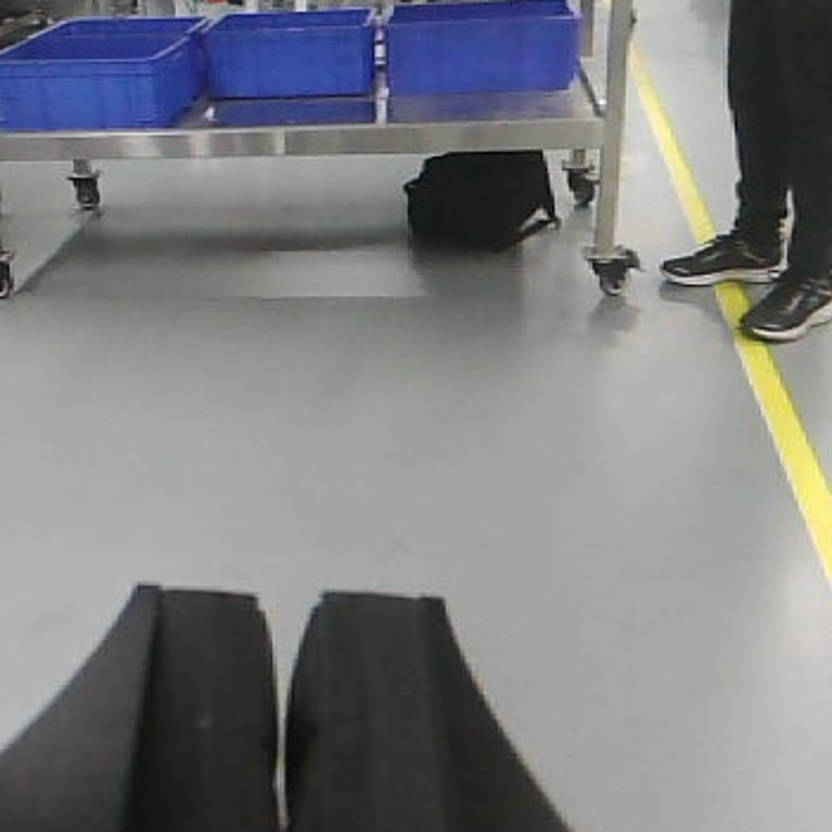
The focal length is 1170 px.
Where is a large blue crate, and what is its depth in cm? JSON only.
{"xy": [456, 46], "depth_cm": 266.1}
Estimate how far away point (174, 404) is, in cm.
216.8
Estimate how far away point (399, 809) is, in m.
0.083
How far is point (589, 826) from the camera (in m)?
1.249
